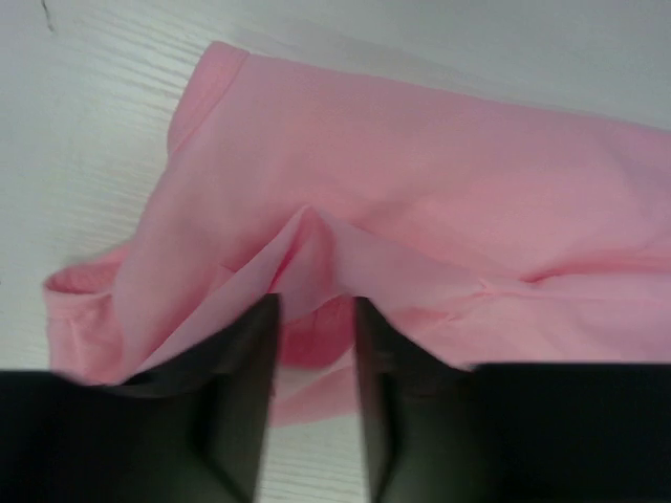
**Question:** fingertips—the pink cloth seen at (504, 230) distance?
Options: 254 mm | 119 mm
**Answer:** 119 mm

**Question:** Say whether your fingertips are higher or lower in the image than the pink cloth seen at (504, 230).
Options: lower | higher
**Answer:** lower

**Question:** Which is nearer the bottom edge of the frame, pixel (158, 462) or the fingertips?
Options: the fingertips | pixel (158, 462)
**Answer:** pixel (158, 462)

